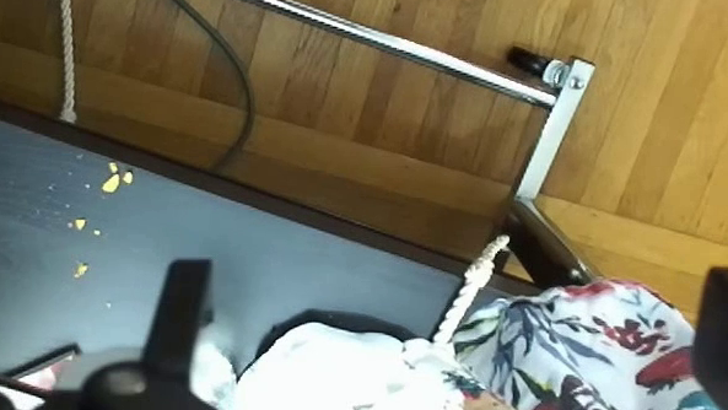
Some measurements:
The distance from the camera to the spot at (108, 260) comes out to 72.4 cm.
The distance from the camera to the spot at (625, 366) comes out to 55.3 cm.
The depth of the spot at (222, 107) is 114.7 cm.
From the camera's viewpoint, the farther of the spot at (583, 181) and the spot at (206, 242) is the spot at (583, 181).
The distance from the camera to the spot at (352, 141) comes out to 117.8 cm.
The depth of the spot at (225, 103) is 114.6 cm.
The vector from the spot at (352, 141) to the spot at (222, 107) has a length of 17.5 cm.
In the real scene, the spot at (625, 366) and the spot at (225, 103) are separated by 71.8 cm, point to point.
